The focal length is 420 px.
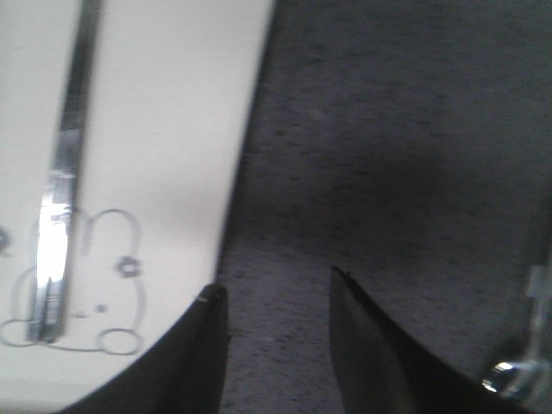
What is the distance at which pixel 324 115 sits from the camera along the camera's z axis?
0.687ft

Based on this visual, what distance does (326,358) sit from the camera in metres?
0.22

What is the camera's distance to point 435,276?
0.23 m

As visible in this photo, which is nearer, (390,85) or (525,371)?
(390,85)

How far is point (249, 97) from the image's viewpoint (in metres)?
0.20

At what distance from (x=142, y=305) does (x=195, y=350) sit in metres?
0.14

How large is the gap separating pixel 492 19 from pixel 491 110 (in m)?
0.04

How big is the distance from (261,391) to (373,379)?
0.16 metres

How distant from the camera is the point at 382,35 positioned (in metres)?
0.21

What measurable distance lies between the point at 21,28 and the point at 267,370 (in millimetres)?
201

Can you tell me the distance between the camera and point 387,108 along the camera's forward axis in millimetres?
212

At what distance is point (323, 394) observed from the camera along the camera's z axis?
0.744 ft

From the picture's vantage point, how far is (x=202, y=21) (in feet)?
0.65

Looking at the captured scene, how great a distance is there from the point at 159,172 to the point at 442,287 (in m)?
0.16

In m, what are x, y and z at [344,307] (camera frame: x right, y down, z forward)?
(0.016, 0.025, 0.097)

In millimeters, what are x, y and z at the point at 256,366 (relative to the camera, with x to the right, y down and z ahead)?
(-9, 88, 221)

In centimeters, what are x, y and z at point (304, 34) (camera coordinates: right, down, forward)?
(1.5, -7.8, 20.4)

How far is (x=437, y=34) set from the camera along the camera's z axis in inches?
8.28

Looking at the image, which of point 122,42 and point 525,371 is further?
point 525,371

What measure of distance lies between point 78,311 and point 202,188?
8.4cm
